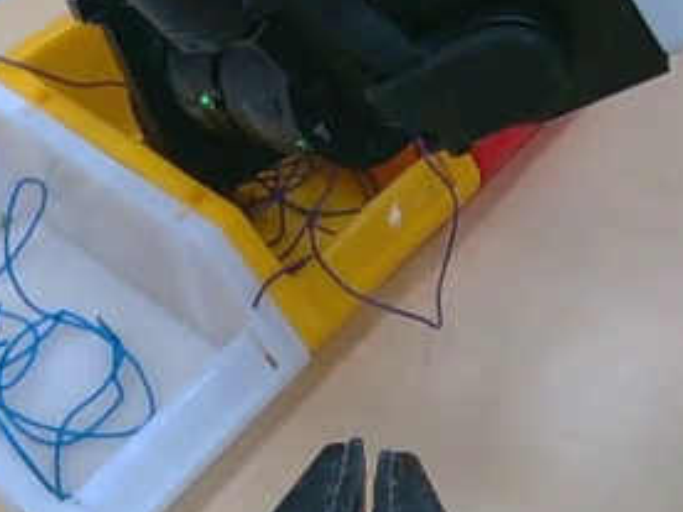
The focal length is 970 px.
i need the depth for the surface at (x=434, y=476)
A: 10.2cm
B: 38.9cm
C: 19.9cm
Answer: B
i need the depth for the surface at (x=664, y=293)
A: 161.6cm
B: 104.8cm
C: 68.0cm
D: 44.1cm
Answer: D
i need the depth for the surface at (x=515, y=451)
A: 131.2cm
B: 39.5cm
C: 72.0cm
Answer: B
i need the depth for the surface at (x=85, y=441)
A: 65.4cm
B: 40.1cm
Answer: B
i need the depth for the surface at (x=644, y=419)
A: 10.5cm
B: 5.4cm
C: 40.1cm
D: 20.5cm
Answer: C
